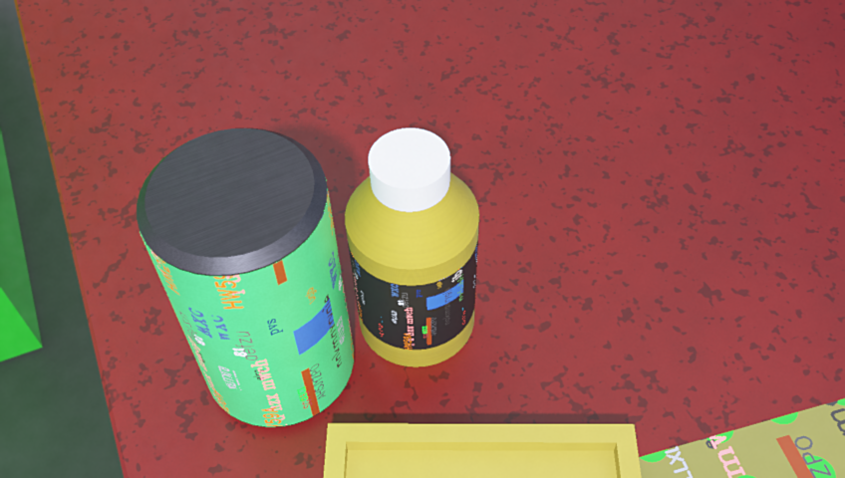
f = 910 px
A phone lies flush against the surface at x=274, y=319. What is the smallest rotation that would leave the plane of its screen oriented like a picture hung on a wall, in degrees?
0°.

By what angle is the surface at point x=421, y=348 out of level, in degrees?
89°.

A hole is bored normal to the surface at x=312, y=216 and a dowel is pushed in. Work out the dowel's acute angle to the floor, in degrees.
45°.

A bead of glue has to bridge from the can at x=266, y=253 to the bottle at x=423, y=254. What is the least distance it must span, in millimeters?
6 mm.

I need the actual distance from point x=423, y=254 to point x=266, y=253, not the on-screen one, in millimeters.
70 mm.

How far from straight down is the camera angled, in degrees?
37°.

